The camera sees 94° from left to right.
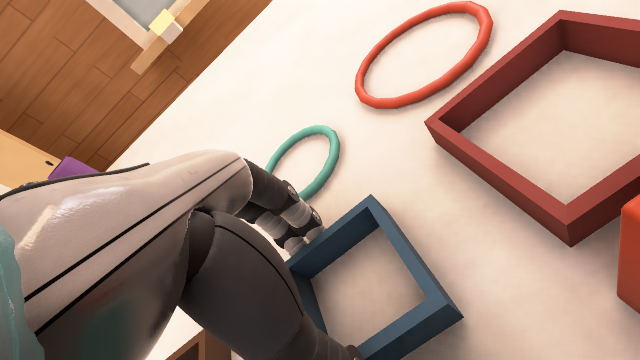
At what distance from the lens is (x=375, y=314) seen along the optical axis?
0.520 ft

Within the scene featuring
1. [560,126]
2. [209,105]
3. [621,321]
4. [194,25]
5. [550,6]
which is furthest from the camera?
[194,25]

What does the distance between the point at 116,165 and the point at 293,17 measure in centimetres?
65.3

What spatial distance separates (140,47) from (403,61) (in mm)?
2150

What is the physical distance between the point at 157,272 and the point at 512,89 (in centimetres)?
20.7

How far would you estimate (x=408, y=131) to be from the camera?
8.58 inches

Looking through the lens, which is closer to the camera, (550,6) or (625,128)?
(625,128)

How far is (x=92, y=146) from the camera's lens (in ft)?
6.998

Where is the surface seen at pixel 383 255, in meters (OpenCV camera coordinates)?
(0.037, 0.044, 0.175)

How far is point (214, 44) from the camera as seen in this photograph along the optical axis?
6.560 ft

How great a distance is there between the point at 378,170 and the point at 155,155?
0.578m

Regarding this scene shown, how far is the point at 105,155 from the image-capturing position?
219.4 centimetres

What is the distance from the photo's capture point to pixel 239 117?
450 mm

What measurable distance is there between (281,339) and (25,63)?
2521 mm

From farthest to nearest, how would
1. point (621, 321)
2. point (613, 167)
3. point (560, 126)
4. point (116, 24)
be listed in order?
1. point (116, 24)
2. point (560, 126)
3. point (613, 167)
4. point (621, 321)

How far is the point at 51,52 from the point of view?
1.771 m

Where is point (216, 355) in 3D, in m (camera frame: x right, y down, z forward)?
(-0.067, 0.114, 0.194)

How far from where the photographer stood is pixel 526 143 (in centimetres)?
15.9

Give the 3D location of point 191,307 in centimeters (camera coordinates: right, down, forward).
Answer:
(-3.4, 3.4, 7.9)

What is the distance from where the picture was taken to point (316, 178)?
23.9 centimetres

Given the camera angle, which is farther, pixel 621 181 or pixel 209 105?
pixel 209 105

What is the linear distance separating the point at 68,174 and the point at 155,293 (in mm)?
875
